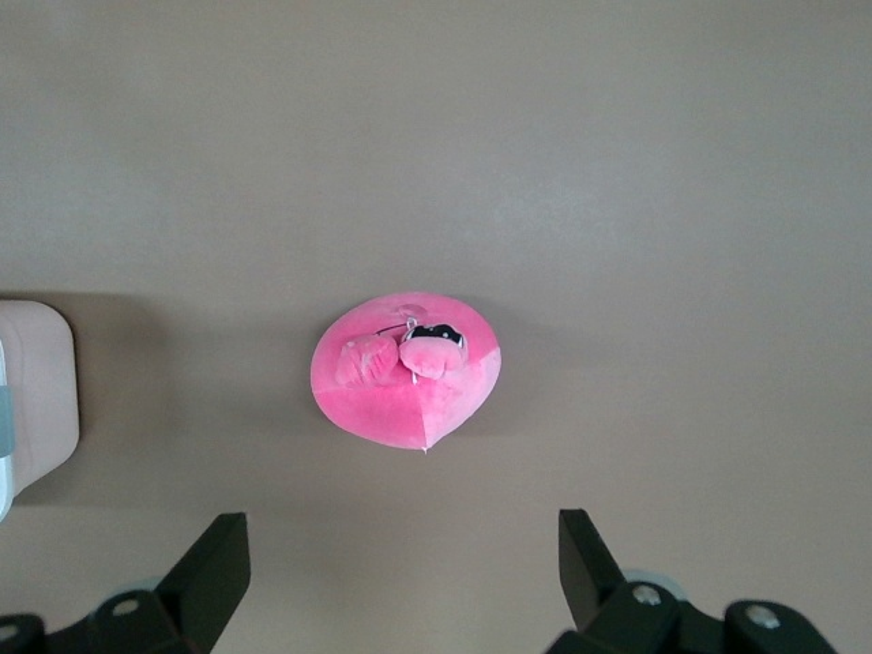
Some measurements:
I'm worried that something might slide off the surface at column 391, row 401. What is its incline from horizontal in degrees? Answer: 28 degrees
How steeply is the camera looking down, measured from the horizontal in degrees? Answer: 82 degrees
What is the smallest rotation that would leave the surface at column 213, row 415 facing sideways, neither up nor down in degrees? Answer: 90 degrees
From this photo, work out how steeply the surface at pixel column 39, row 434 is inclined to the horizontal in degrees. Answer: 80 degrees
